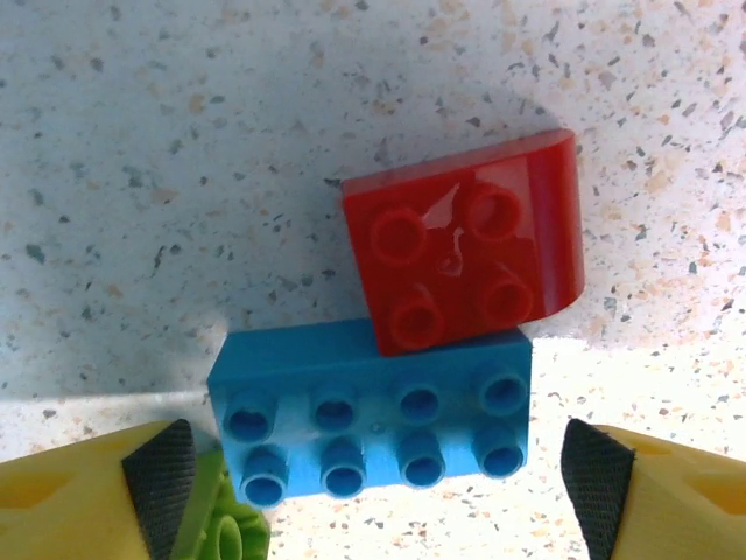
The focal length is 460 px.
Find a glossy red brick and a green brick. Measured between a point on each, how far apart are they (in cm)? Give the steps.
Glossy red brick: at (466, 239), depth ~ 8.1 cm
Green brick: at (227, 531), depth ~ 10.4 cm
Difference in the image plane ~ 8.3 cm
Depth difference = 10.4 - 8.1 = 2.3 cm
Total distance = sqrt(difference in the image plane**2 + depth difference**2) = sqrt(8.3**2 + 2.3**2) = 8.6 cm
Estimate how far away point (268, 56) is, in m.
0.08
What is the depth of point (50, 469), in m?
0.07
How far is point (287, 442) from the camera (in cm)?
9.2
